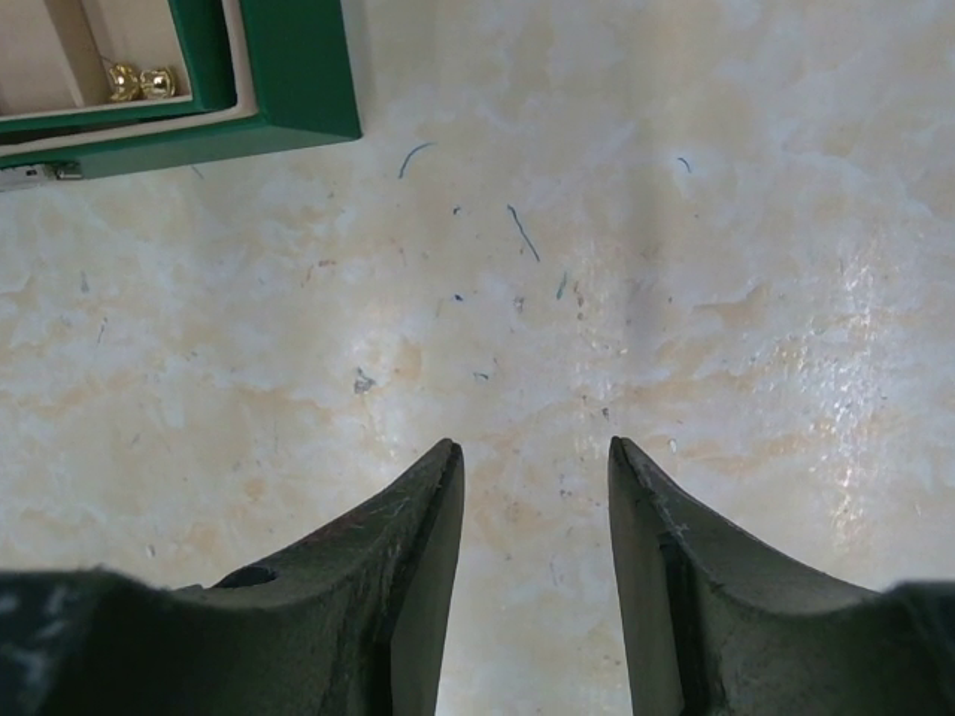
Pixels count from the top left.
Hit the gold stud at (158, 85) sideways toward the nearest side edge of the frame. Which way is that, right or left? Left
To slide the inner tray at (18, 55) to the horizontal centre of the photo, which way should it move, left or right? Right
